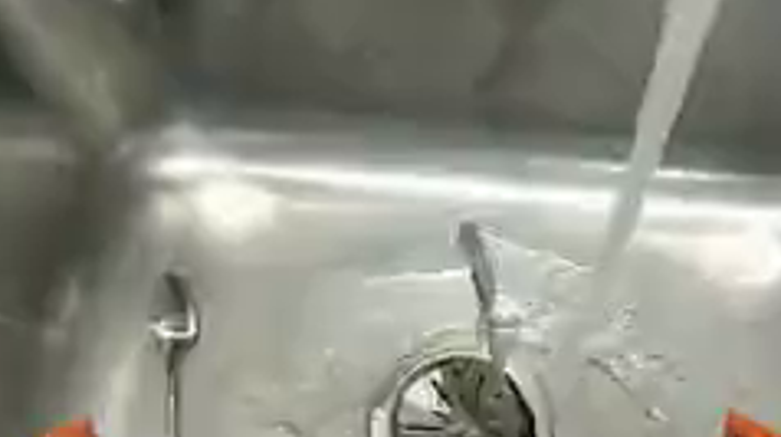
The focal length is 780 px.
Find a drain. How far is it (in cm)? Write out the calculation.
Location: (457, 435)
Edge pixels: (372, 433), (546, 433)
Size in pixels = 546 − 372 = 174 px
Actual size ≈ 10.7 cm
Distance from the camera = focal length × actual size / size in pixels = 780 × 10.7 / 174 = 48.0 cm
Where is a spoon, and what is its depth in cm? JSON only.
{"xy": [172, 320], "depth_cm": 50.0}
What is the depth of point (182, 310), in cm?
50.2
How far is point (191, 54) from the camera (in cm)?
47.7
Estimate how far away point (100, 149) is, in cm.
49.6
